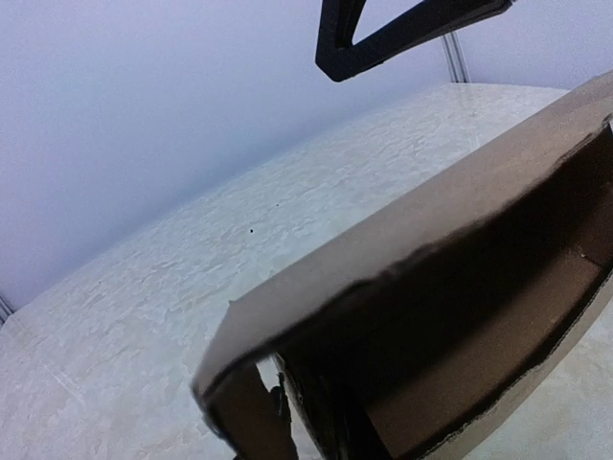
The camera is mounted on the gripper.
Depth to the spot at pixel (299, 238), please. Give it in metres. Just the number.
0.321
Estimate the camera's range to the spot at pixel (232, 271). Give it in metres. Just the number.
0.317
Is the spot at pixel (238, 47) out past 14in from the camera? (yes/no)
yes
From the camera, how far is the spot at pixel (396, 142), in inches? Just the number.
17.7
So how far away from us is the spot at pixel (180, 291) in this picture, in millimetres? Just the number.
322
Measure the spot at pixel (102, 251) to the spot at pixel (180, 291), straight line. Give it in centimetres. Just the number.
37.7
